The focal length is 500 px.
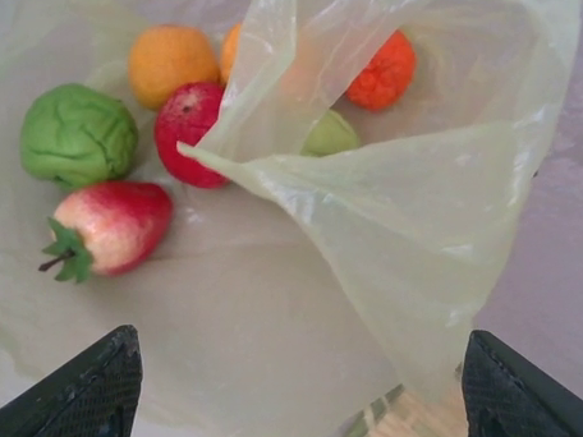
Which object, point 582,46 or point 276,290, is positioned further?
point 582,46

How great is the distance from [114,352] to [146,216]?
9.11 inches

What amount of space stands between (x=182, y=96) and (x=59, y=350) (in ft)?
0.570

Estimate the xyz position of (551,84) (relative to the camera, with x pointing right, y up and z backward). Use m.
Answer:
(0.081, 0.042, -0.153)

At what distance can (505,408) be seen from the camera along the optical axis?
8.1cm

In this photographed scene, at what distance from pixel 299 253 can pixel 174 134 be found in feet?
0.365

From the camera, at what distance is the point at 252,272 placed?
33.0 cm

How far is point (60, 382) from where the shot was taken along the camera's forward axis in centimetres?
7.6

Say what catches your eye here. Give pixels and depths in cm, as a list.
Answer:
- orange (171, 61): 33.6 cm
- strawberry (111, 226): 29.1 cm
- pale green fruit (329, 134): 30.7 cm
- wrinkled green apple (78, 134): 31.0 cm
- red apple (189, 132): 30.9 cm

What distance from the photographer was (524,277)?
323 mm

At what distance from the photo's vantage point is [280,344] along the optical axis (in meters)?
0.309

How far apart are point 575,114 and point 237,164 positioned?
335 mm

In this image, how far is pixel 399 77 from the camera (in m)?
0.352

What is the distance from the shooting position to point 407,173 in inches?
6.53

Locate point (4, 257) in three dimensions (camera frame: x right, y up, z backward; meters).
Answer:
(-0.192, -0.026, -0.340)

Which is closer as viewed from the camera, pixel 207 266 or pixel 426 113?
pixel 207 266

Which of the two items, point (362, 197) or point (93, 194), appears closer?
point (362, 197)

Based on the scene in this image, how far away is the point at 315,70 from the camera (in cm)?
18.9
